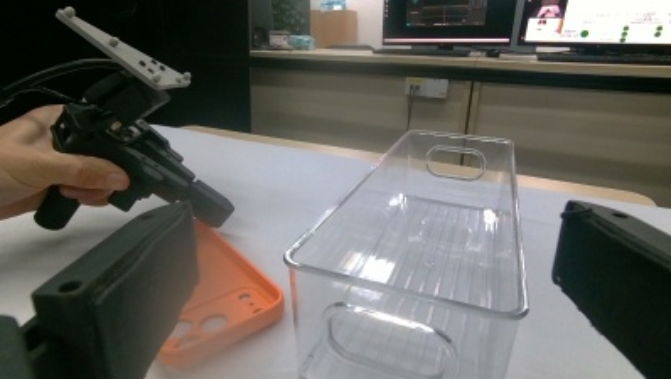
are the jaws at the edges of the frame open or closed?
Open, jaws wide apart.
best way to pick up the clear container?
Grip it by the cutout handles.
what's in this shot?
A clear plastic bin and an orange phone case sit on a white tabletop, with a hand holding a black gripper device on the left and monitors in the background.
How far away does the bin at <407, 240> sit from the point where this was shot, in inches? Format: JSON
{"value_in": 12.4}
